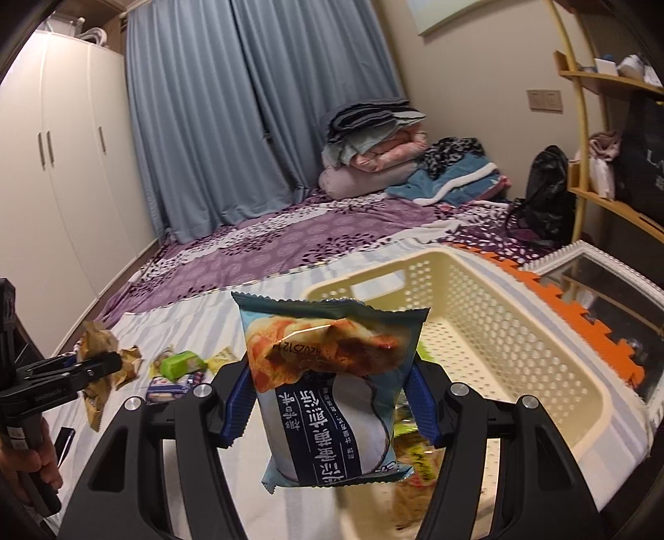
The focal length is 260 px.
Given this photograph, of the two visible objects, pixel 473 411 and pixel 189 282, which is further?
pixel 189 282

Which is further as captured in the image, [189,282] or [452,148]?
[452,148]

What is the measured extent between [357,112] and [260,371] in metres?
1.350

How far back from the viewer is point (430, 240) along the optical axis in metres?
0.773

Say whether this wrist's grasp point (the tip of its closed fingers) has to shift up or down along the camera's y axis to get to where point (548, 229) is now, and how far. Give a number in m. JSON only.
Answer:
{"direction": "up", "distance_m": 0.173}

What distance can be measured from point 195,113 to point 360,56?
3.857 feet

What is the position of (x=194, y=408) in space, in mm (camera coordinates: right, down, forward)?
(-41, 41, 61)

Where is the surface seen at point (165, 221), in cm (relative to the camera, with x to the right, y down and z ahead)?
(-111.9, -35.4, 143.8)

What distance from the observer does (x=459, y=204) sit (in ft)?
3.254

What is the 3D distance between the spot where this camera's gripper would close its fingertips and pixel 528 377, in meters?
0.193

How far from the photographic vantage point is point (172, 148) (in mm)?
1251

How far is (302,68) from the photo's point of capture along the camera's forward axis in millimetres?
1289

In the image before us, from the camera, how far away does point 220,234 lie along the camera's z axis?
144.2 centimetres

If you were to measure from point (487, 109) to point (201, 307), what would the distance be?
4.783ft

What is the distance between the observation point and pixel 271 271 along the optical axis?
0.843m

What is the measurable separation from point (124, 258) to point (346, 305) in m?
1.497

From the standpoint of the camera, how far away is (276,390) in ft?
0.264

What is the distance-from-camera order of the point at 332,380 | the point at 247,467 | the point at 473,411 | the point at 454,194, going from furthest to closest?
the point at 454,194 → the point at 247,467 → the point at 332,380 → the point at 473,411

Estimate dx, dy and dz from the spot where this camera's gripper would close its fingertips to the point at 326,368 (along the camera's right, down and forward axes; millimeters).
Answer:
(-3, -4, -45)

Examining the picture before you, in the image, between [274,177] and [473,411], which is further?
[274,177]

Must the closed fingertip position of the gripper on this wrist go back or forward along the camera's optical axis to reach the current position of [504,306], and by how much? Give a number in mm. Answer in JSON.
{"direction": "forward", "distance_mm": 71}

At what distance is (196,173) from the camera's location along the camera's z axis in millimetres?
1374

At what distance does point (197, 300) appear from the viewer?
0.764 m

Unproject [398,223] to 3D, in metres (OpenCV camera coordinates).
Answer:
(0.257, -0.192, 0.940)

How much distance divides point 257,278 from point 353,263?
1.063 ft

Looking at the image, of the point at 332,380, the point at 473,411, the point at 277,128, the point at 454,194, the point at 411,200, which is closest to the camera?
the point at 473,411

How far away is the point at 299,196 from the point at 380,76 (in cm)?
103.9
